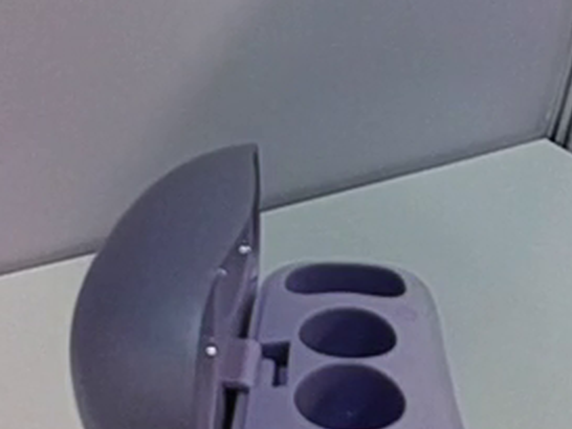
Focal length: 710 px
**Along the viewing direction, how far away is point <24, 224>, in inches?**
~23.1 in

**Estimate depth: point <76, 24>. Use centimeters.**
~52.2 cm

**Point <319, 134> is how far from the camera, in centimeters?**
~73.0 cm

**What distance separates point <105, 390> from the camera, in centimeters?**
~7.6 cm

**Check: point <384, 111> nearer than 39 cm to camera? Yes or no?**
No

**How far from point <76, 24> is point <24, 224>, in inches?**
~7.1 in

